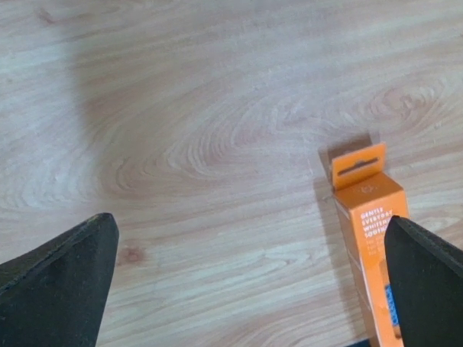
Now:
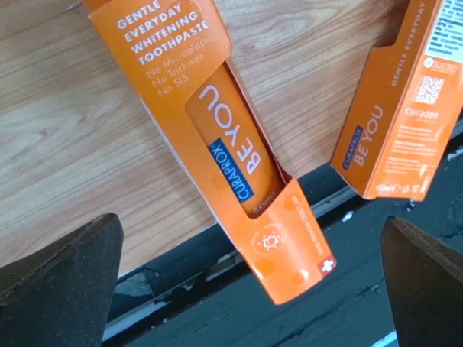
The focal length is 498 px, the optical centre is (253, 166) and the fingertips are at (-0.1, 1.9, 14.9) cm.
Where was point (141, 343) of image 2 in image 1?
out of view
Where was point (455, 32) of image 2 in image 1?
out of view
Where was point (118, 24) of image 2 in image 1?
[361, 216]
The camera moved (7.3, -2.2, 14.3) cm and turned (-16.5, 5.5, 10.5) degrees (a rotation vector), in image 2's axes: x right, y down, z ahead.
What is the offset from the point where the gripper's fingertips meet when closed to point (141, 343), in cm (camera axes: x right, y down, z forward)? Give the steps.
Same point in image 1: out of view, so can't triangulate
Depth by eye ≈ 25.7 cm
Right of the camera = (x - centre x) × depth / focal length = (141 - 253) × 25.7 / 498 = -5.8 cm
Down from the camera = (y - centre y) × depth / focal length = (343 - 166) × 25.7 / 498 = 9.1 cm
From the fingertips = (right, down, depth) - fingertips = (-5.8, 9.1, 25.7) - (-0.1, 1.9, 14.9) = (-5.7, 7.2, 10.8) cm
Between the fingers? no
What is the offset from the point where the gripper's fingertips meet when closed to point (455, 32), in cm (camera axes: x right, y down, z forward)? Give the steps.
Same point in image 1: out of view, so can't triangulate
Depth by eye ≈ 20.2 cm
Right of the camera = (x - centre x) × depth / focal length = (455 - 253) × 20.2 / 498 = 8.2 cm
Down from the camera = (y - centre y) × depth / focal length = (32 - 166) × 20.2 / 498 = -5.4 cm
From the fingertips = (right, down, depth) - fingertips = (8.2, -5.4, 20.2) - (-0.1, 1.9, 14.9) = (8.3, -7.3, 5.3) cm
Between the fingers? no
